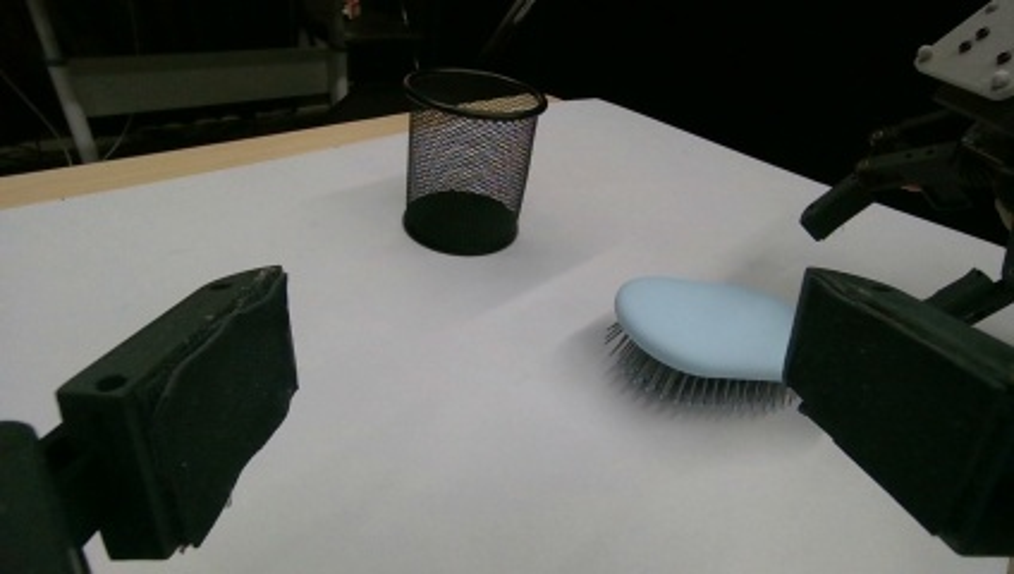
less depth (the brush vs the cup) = brush
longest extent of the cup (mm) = 128
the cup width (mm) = 75
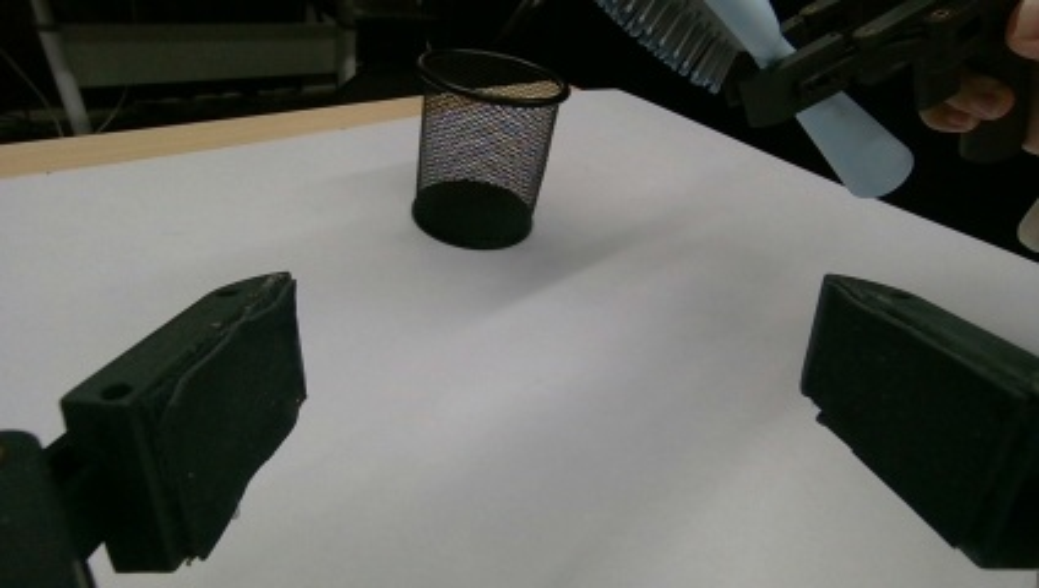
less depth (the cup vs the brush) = brush
